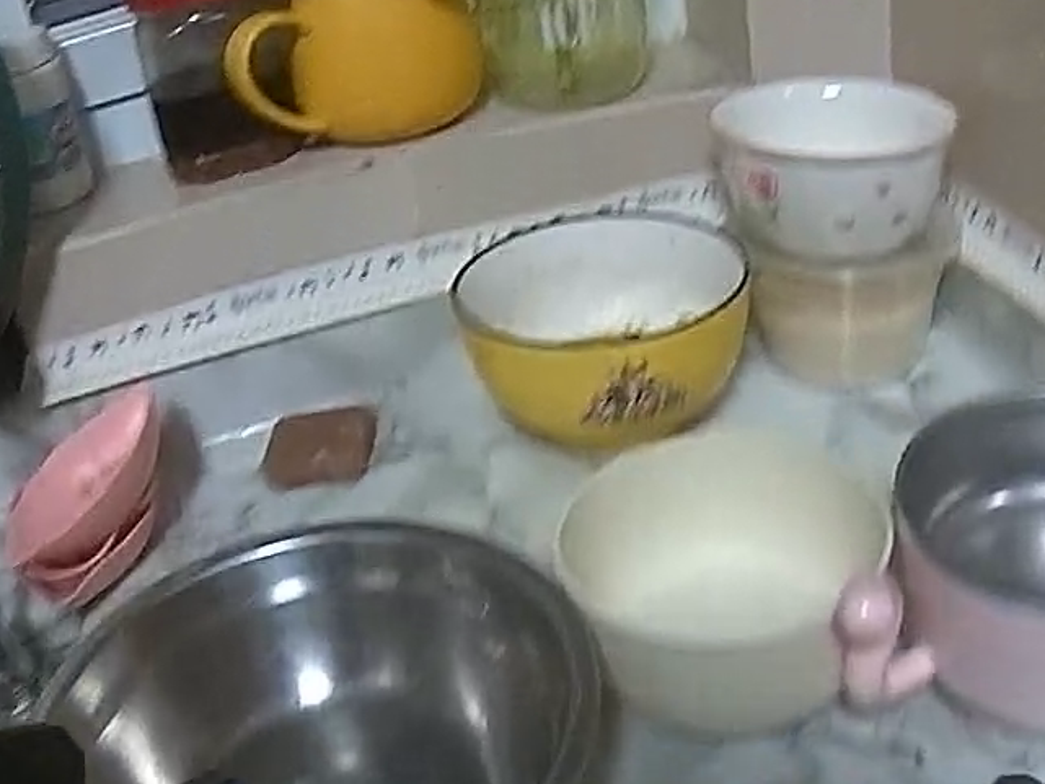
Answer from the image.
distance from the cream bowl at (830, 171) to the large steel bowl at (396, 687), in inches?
Best guess: 10.6 inches.
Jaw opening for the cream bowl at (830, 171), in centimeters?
roughly 9.9 centimeters
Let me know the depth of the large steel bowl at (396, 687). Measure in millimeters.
Estimated at 425 millimeters.
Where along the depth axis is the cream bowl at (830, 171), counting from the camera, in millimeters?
Approximately 488 millimeters.
